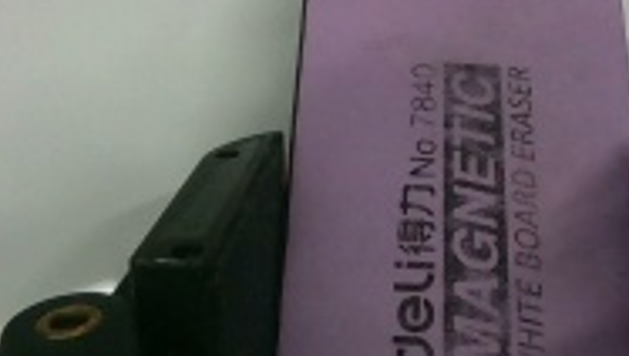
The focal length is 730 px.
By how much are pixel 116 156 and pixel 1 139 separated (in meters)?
0.02

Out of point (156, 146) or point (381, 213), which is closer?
point (381, 213)

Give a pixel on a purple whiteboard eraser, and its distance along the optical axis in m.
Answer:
(465, 267), 0.085 m

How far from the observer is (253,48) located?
5.69 inches

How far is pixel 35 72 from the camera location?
0.14 meters

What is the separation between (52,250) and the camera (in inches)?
5.13

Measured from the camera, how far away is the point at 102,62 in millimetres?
145

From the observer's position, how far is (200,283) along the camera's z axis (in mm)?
70

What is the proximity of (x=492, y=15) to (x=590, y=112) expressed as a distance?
0.02 m

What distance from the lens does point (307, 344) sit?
3.26 inches

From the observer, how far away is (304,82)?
3.76 inches

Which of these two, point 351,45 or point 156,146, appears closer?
point 351,45

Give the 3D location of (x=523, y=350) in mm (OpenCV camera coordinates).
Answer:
(24, 20, 81)

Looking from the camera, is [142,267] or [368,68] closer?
[142,267]

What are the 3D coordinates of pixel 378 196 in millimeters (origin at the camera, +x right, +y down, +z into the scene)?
(8, 2, 89)

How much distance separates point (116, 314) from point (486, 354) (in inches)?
1.56

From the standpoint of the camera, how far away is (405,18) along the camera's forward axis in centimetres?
9.9
